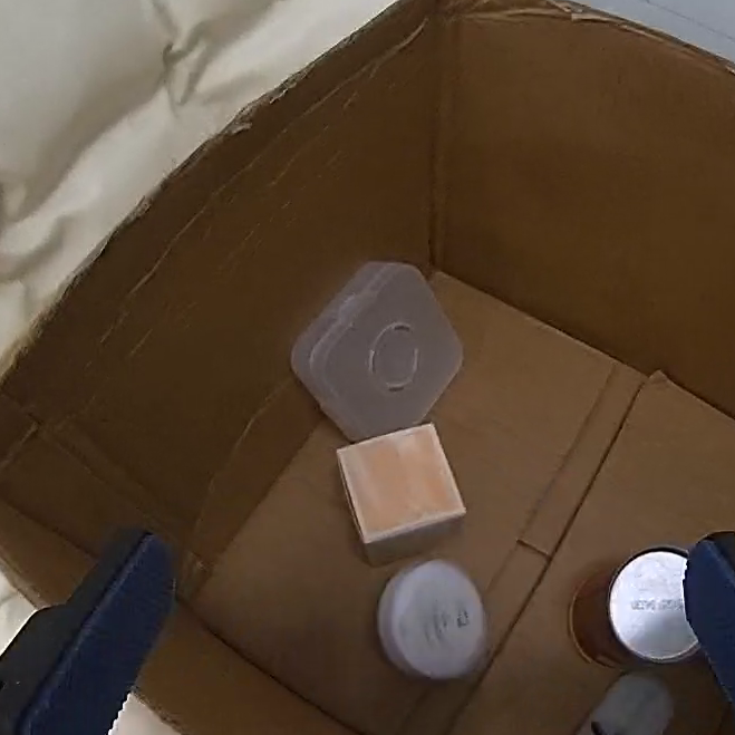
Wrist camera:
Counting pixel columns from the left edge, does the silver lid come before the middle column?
no
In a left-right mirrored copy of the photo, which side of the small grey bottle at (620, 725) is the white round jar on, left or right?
right
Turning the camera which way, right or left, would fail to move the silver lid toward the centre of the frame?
left
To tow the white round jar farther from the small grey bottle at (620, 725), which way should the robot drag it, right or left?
left
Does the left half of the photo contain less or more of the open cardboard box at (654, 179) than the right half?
less
